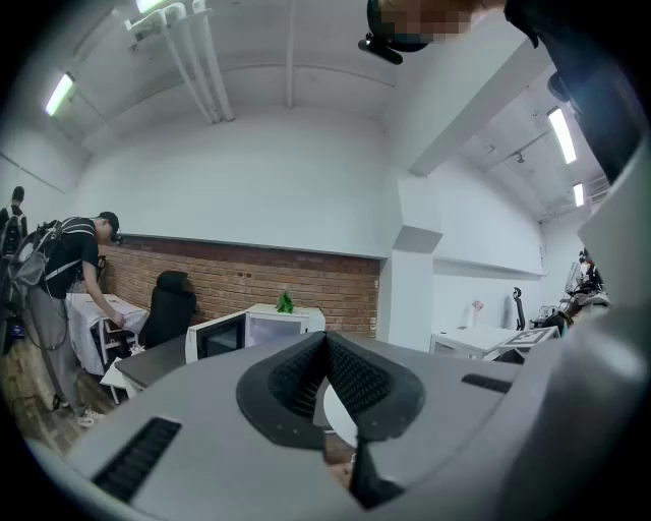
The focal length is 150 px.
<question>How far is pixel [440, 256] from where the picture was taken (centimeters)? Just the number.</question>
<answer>123.9</answer>
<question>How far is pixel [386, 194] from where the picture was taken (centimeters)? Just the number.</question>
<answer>119.5</answer>
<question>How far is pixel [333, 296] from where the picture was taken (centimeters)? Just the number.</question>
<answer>115.9</answer>
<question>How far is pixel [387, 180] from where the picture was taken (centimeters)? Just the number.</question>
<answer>118.7</answer>
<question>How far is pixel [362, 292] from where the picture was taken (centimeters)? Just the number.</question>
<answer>120.1</answer>
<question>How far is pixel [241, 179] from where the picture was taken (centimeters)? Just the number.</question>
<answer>106.5</answer>
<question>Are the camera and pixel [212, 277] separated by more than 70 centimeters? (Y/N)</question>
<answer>Y</answer>
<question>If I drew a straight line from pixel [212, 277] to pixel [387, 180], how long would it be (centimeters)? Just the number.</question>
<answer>164.6</answer>
